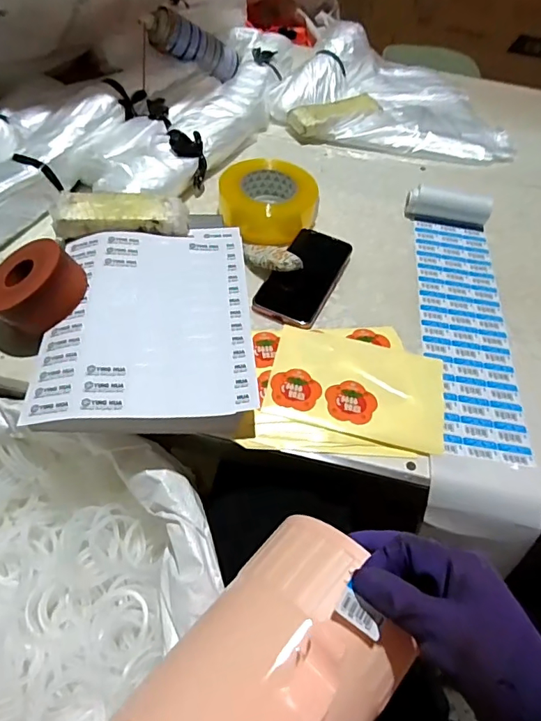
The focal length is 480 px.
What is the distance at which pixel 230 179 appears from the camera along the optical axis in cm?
65.1

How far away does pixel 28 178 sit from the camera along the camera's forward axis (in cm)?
62.4

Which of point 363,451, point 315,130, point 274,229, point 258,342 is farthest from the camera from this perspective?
point 315,130

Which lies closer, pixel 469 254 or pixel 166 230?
pixel 166 230

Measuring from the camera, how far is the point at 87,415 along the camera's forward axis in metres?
0.44

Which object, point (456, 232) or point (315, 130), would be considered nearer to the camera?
point (456, 232)

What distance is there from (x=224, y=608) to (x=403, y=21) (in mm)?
2513

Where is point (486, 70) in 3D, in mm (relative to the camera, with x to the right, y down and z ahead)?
(1003, -1345, 2228)

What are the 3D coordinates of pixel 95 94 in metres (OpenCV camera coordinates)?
(-0.255, -0.388, 0.702)

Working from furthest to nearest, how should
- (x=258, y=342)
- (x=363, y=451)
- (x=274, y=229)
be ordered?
(x=274, y=229) → (x=258, y=342) → (x=363, y=451)

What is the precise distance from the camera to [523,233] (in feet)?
2.33

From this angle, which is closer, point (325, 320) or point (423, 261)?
point (325, 320)

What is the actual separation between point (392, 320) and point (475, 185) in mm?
333

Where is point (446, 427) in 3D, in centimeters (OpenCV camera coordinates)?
(18.7, 7.1, 51.0)

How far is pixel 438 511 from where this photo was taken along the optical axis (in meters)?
0.47

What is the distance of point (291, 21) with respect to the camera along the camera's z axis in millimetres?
1725

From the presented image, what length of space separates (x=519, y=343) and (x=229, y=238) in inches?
15.27

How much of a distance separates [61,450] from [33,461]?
0.04 meters

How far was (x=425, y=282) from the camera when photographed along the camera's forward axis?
0.64 meters

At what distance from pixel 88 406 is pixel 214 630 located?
22.7cm

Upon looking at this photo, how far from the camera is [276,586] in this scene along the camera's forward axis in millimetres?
327

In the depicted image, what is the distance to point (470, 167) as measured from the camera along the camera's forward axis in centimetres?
80.9

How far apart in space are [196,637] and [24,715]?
25.8 centimetres
